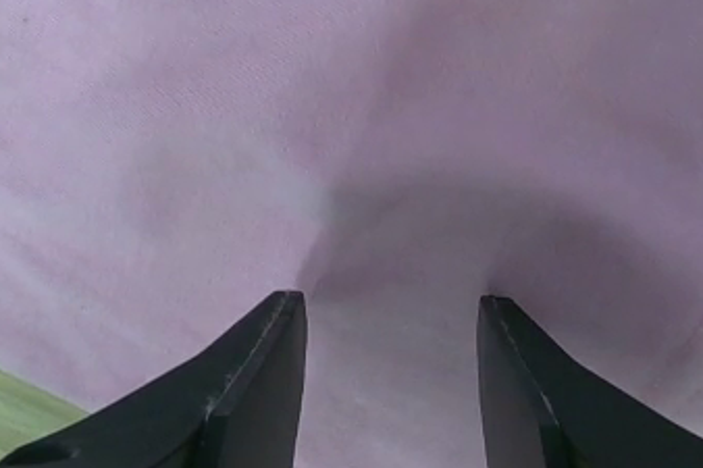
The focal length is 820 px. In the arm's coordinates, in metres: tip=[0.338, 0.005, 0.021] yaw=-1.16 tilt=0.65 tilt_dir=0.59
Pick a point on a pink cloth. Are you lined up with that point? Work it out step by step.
Pink cloth: at (140, 28)
Going straight down, the gripper lands at: (392, 301)
Offset right in the picture ≈ -0.047 m
Offset up in the picture ≈ 0.051 m
Picture right, in the arm's axes = (cos(yaw), sin(yaw)) = (cos(-1.16), sin(-1.16)) = (0.399, -0.917)
Picture up, in the arm's axes = (-sin(yaw), cos(yaw)) = (0.917, 0.399)
Move = offset right · picture right + offset up · picture up = -0.047 · (0.399, -0.917) + 0.051 · (0.917, 0.399) = (0.028, 0.063) m
Target = tip + move = (0.338, 0.005) + (0.028, 0.063) = (0.366, 0.068) m
Distance to move = √(0.028² + 0.063²) = 0.069 m
Lined up (within 0.02 m)? 0.069 ≥ 0.02, so no
